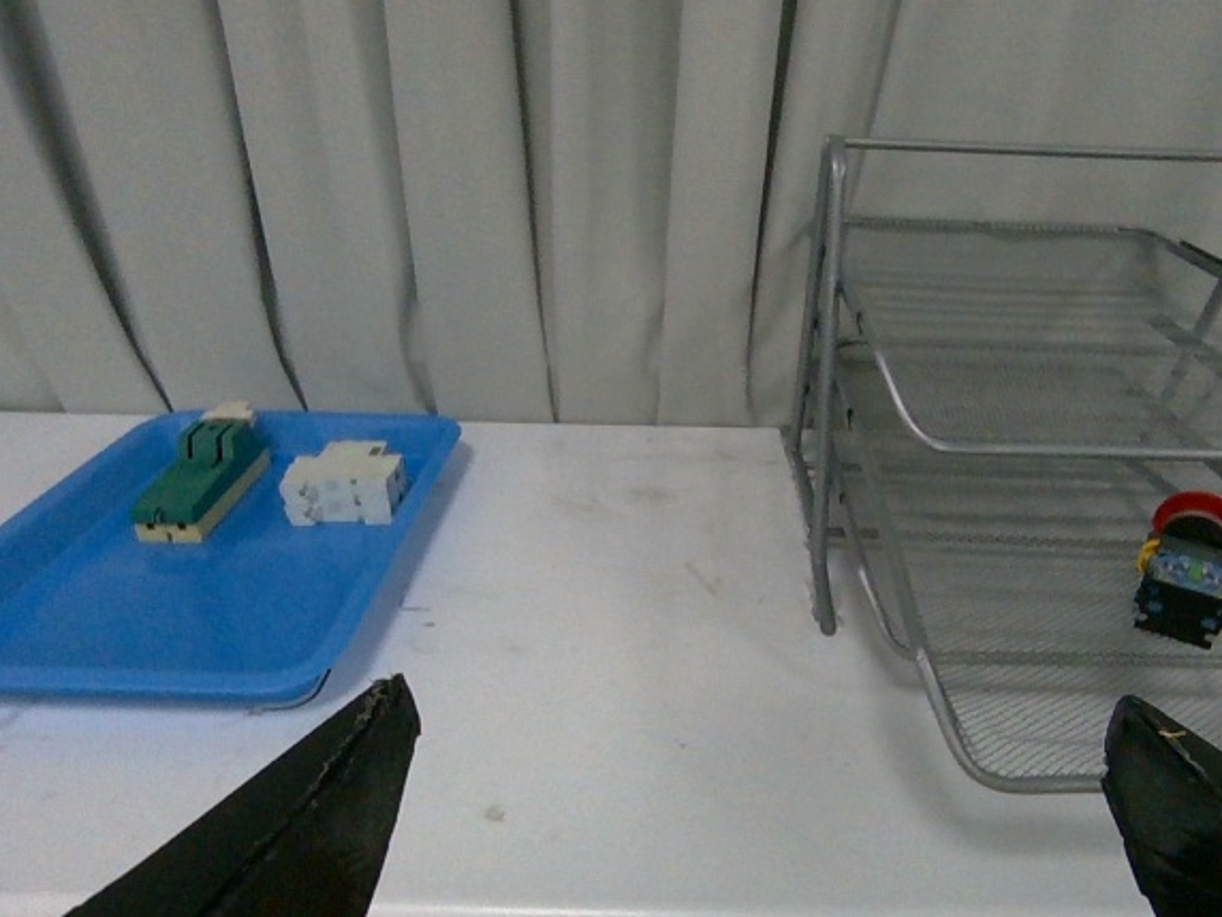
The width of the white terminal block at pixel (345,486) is 9 cm.
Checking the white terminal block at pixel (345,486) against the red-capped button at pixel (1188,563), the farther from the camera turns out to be the white terminal block.
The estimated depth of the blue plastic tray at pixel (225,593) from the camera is 54 cm.
